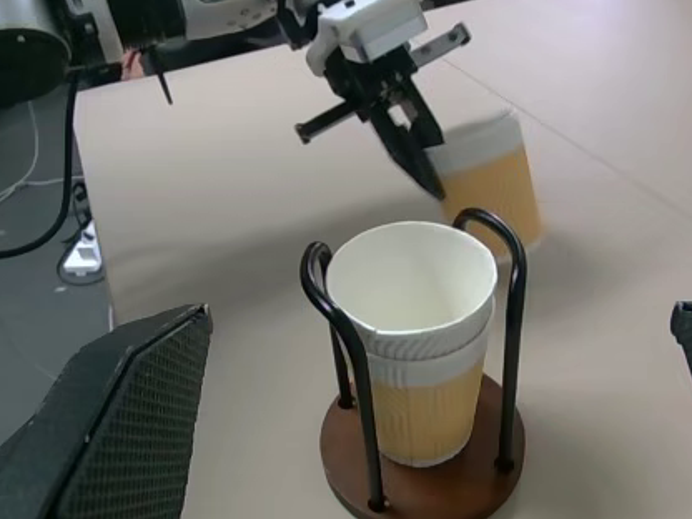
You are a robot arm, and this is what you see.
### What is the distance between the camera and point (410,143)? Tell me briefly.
Point (410,143) sits about 40.0 centimetres away.

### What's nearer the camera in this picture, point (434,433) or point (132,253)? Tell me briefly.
Point (434,433) is closer to the camera.

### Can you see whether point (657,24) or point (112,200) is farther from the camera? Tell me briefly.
Point (657,24) sits farther back.

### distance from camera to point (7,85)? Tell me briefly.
Roughly 38.0 centimetres.

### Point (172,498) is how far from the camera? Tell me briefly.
Depth: 8.4 centimetres.

